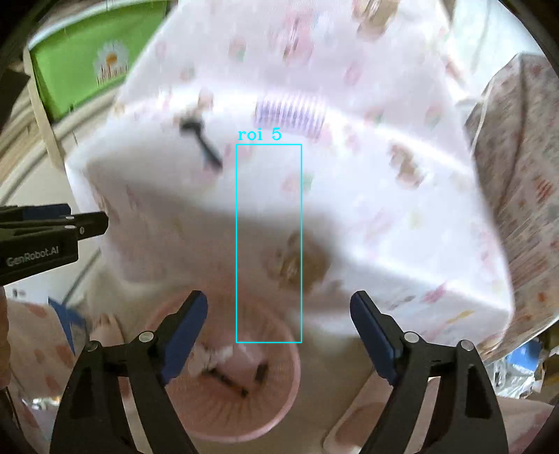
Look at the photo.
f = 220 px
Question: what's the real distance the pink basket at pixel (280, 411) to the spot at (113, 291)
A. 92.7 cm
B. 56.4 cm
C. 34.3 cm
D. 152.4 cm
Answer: B. 56.4 cm

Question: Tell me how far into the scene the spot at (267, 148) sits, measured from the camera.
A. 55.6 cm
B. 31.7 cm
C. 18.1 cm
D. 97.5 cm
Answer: C. 18.1 cm

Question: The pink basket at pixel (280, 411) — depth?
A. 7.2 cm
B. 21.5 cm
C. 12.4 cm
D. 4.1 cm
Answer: B. 21.5 cm

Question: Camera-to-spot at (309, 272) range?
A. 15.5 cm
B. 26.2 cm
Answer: A. 15.5 cm

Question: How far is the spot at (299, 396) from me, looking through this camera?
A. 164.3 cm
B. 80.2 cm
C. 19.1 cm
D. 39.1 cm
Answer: D. 39.1 cm

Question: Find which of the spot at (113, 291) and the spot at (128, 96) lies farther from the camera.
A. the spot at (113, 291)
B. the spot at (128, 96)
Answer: A. the spot at (113, 291)

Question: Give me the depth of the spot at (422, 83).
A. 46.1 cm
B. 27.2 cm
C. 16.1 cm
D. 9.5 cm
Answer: C. 16.1 cm

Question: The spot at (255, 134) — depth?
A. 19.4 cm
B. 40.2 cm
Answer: A. 19.4 cm

